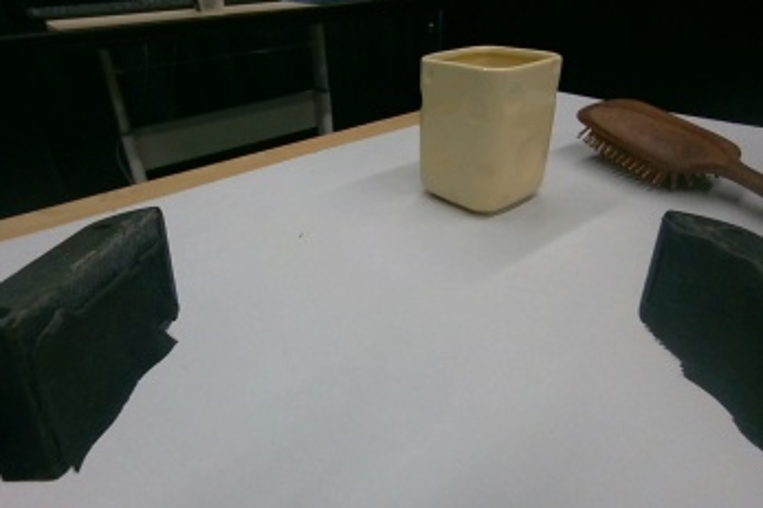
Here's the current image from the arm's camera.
Q1. Suppose the cup is rotated so it points at the brown wooden bristle hairbrush. Does it then point right or left in the camera's view?
A1. right

Q2. Poking the brown wooden bristle hairbrush so it drifts away from the cup: right or left side, as the camera sees it?
A2. left

